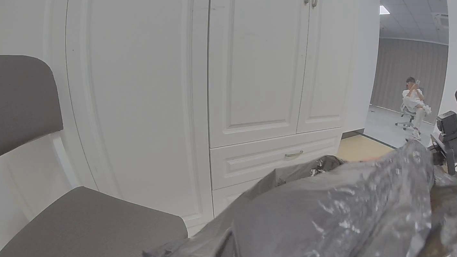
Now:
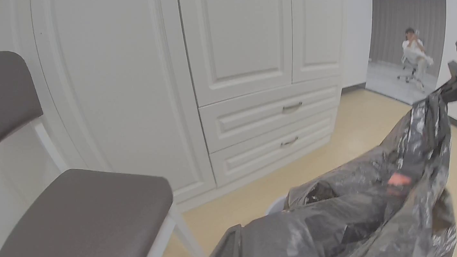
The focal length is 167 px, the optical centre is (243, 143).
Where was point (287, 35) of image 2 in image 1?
[297, 90]
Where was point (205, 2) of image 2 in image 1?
[231, 54]
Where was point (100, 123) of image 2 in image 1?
[117, 148]
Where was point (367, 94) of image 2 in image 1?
[364, 140]
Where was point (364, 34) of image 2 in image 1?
[367, 83]
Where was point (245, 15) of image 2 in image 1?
[264, 70]
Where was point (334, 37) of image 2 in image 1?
[339, 93]
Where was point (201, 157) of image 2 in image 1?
[205, 192]
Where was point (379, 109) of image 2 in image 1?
[374, 156]
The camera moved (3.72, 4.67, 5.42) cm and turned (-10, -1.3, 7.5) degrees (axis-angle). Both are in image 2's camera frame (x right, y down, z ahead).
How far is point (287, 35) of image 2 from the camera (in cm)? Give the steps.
Match in image 1: (297, 90)
Lens distortion: too large to triangulate
Depth by eye: about 54.3 cm
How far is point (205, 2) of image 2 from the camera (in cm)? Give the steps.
Match in image 1: (231, 54)
Lens distortion: too large to triangulate
Depth by eye: about 37.1 cm
